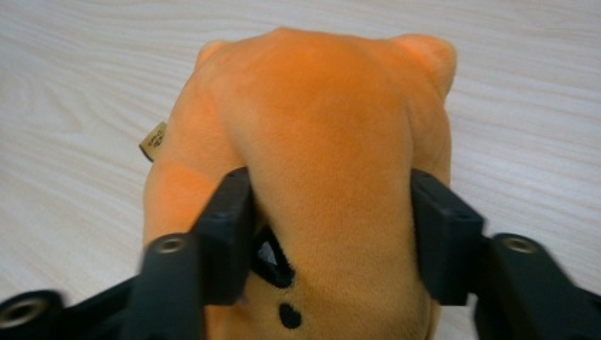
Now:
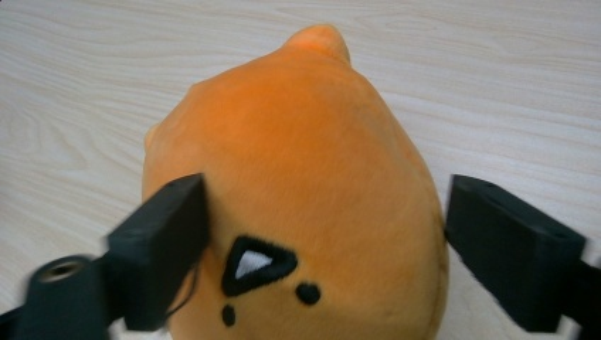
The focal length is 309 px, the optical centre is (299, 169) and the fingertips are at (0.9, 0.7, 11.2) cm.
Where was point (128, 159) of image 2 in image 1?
[125, 123]
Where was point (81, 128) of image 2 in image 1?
[76, 90]
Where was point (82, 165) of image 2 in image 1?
[77, 127]
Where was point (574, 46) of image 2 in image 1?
out of view
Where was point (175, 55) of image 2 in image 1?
[178, 19]
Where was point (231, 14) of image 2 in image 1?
out of view
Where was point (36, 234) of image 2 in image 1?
[26, 197]
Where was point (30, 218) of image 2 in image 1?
[20, 181]
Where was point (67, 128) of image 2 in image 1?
[61, 89]
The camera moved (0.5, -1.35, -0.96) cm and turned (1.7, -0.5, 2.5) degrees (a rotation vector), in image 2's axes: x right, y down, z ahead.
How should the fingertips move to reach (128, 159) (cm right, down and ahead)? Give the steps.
Match in image 1: (125, 123)
Lens distortion: small
With the camera's turn undone = (125, 123) rotated by (-1.7, 0.5, -2.5) degrees = (128, 140)
Disparity in y = 140 − 159 = -19 px
Pixels from centre = 140 − 169 = -29 px
Depth = (focal length × move down − pixels from centre × move ahead) ÷ disparity = (309 × (-1.35) − (-29) × (-0.96)) ÷ (-19) = (-417.15 − 27.84) ÷ (-19) = -444.99 ÷ (-19) = 23.4 cm
Right of the camera ≈ -13.1 cm
Down from the camera ≈ -0.8 cm
From the fingertips = (right, down, depth) − fingertips = (-13.1, -0.8, 23.4) − (0.9, 0.7, 11.2) = (-14.0, -1.5, 12.2) cm
Is that point where the fingertips would close? no
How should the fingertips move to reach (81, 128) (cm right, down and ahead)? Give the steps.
Match in image 1: (76, 90)
Lens distortion: small
With the camera's turn undone = (76, 90) rotated by (-1.7, 0.5, -2.5) degrees = (79, 110)
Disparity in y = 110 − 128 = -18 px
Pixels from centre = 110 − 169 = -59 px
Depth = (focal length × move down − pixels from centre × move ahead) ÷ disparity = (309 × (-1.35) − (-59) × (-0.96)) ÷ (-18) = (-417.15 − 56.64) ÷ (-18) = -473.79 ÷ (-18) = 26.3 cm
Right of the camera ≈ -18.8 cm
Down from the camera ≈ -3.6 cm
From the fingertips = (right, down, depth) − fingertips = (-18.8, -3.6, 26.3) − (0.9, 0.7, 11.2) = (-19.7, -4.3, 15.1) cm
Is that point where the fingertips would close? no
